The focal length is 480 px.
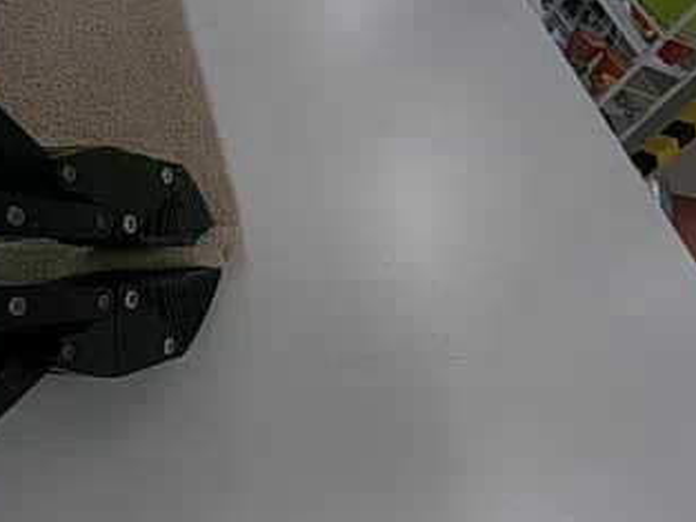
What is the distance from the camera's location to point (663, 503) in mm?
230

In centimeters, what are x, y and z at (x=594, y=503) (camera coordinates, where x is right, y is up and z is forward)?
(11.4, -11.2, 21.5)

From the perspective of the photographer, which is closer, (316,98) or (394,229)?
(394,229)

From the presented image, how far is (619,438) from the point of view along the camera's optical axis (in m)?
0.241

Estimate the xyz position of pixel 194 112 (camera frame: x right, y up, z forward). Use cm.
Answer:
(-7.4, 7.2, 23.7)

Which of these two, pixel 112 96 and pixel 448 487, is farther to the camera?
pixel 112 96

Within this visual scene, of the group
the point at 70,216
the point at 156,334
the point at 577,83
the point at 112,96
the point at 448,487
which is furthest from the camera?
the point at 577,83

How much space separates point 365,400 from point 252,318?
0.058m

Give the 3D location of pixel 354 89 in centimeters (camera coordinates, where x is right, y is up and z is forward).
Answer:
(0.5, 11.2, 31.5)

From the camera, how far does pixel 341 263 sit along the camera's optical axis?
0.769 feet

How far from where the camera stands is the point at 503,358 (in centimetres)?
24.1

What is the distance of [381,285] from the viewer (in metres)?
0.236

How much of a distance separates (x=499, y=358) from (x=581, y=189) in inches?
7.49

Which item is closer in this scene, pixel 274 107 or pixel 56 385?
pixel 56 385

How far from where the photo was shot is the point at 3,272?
0.556 feet

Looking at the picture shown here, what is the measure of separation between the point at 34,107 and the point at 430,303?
193 mm

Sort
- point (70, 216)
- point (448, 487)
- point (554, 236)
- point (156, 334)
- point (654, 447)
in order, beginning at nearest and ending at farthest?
point (70, 216) → point (156, 334) → point (448, 487) → point (654, 447) → point (554, 236)

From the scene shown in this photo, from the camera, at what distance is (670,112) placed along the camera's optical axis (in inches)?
75.64

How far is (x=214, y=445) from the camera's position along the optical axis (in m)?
0.170

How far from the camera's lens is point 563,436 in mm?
229

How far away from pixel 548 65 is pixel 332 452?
439 millimetres

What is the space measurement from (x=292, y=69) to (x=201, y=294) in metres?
0.179

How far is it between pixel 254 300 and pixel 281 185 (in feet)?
0.224
